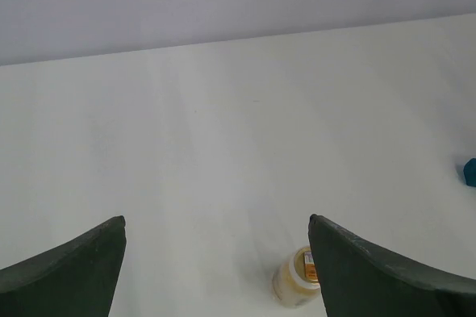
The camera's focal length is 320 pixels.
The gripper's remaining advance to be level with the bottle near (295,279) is 0.04 meters.
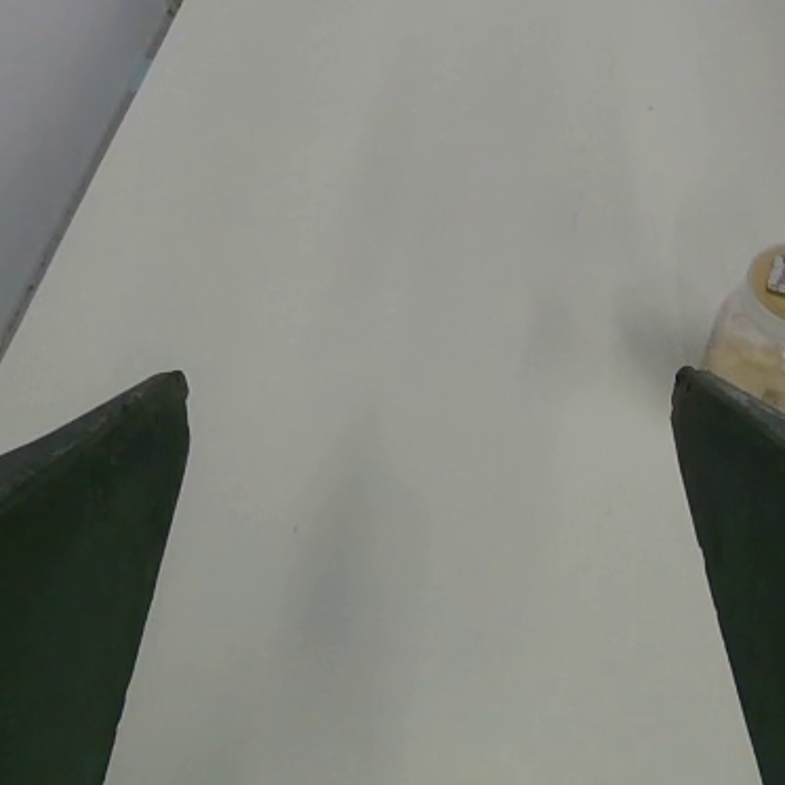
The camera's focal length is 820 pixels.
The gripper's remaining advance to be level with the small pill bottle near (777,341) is 0.10 meters.
